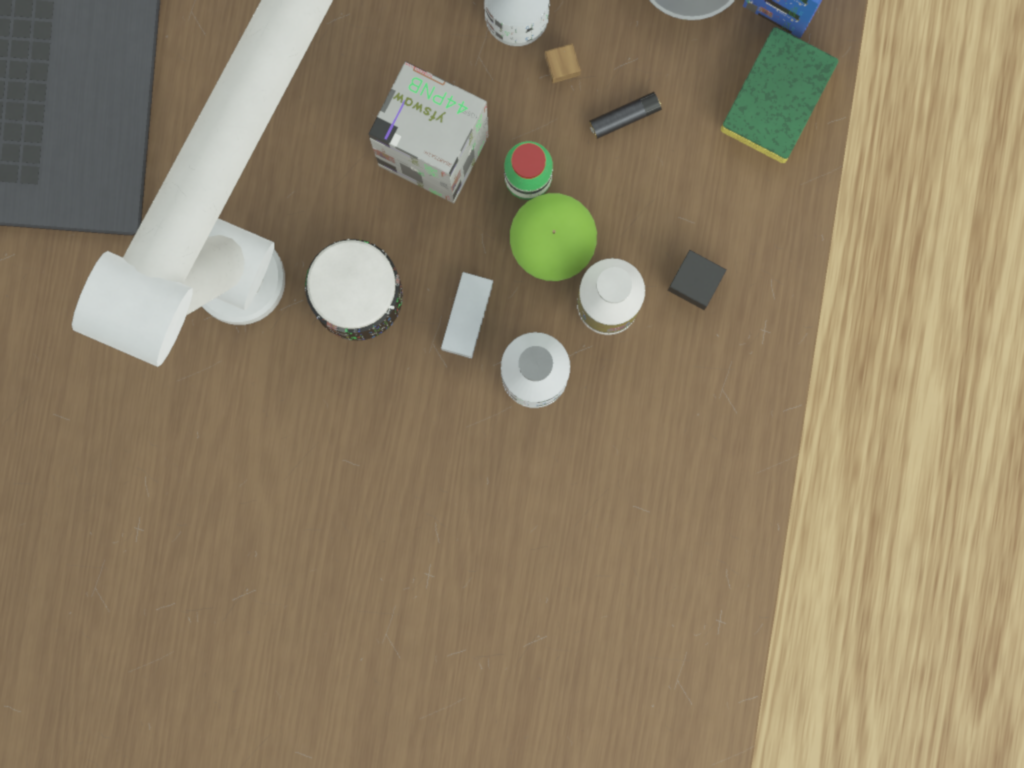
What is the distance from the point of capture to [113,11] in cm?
274.6

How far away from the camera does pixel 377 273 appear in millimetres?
2630

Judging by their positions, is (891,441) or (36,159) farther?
(891,441)

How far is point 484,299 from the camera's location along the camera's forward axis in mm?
2718

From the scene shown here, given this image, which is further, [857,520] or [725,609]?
[857,520]

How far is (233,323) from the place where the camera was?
2.726 metres

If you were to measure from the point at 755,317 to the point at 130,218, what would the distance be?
57.4 centimetres

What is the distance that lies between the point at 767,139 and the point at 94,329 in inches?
30.06

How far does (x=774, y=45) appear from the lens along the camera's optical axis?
8.930 feet

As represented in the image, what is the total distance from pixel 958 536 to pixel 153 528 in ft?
4.210

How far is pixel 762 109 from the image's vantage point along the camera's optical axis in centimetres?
271.8

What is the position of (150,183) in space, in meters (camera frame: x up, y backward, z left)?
(0.183, -2.748, 0.330)

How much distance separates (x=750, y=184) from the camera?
9.015 feet

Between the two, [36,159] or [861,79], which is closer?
[36,159]

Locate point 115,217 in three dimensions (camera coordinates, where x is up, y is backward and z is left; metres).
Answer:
(0.151, -2.734, 0.360)

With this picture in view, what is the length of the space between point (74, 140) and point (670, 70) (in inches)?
21.51

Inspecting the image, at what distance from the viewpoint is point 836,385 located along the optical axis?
3.683m
